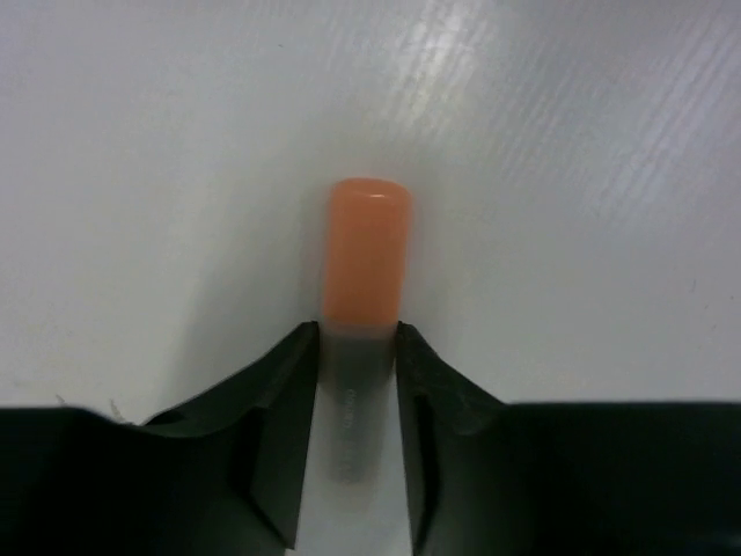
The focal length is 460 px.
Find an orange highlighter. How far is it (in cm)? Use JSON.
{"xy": [368, 209], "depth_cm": 12.3}
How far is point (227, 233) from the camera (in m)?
0.14
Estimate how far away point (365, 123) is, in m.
0.13
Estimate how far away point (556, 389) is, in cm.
15.5
